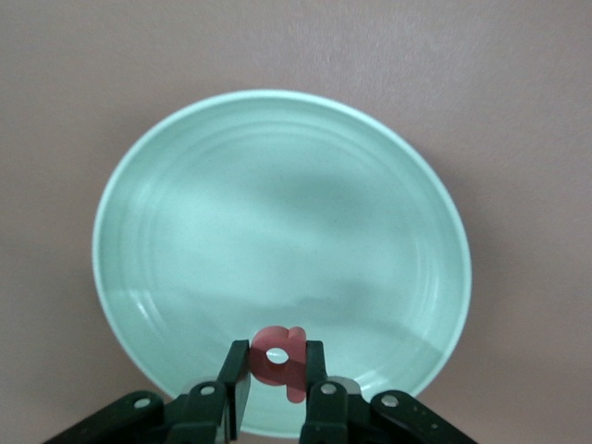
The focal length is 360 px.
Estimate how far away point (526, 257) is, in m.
0.192
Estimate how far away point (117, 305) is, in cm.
20.0
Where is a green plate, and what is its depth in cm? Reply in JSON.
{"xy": [264, 208], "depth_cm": 19.3}
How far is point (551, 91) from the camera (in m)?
0.167
